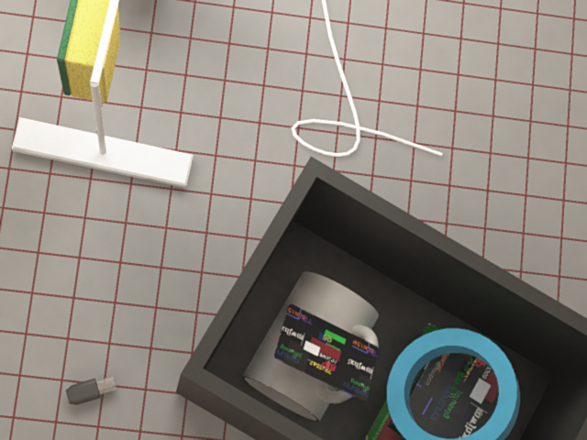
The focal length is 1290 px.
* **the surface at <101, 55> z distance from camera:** 98 cm.
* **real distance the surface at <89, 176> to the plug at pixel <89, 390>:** 20 cm.
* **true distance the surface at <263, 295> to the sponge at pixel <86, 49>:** 29 cm.
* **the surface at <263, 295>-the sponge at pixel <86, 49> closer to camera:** The sponge at pixel <86, 49>.
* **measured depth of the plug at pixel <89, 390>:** 112 cm.
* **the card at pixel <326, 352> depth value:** 104 cm.
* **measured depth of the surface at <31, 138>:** 116 cm.
